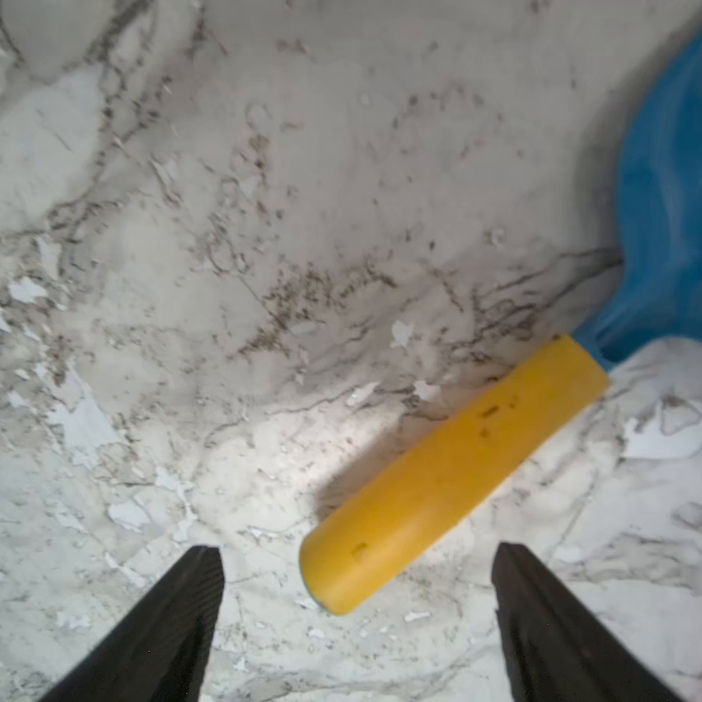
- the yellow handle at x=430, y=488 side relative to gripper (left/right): Right.
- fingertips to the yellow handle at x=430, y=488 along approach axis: 1.6 cm.
